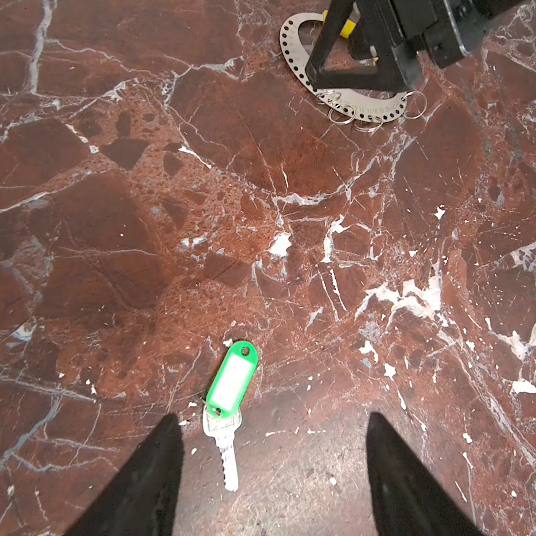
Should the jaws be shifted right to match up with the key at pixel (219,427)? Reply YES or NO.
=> NO
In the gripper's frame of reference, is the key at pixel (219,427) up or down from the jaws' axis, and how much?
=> 4.1 in down
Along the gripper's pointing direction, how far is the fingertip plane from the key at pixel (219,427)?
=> about 3.0 in
